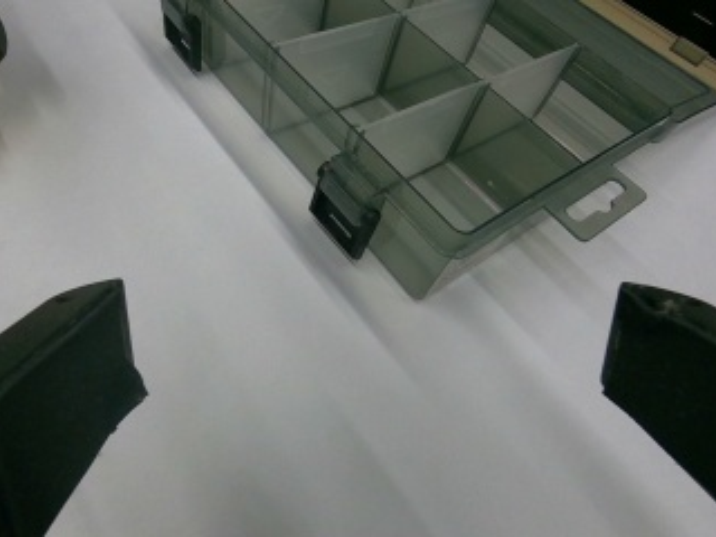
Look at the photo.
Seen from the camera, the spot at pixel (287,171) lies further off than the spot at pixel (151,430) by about 2.5 inches.
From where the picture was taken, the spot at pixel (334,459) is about 5.4 inches away.
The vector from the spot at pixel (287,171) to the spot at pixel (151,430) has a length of 4.3 inches.
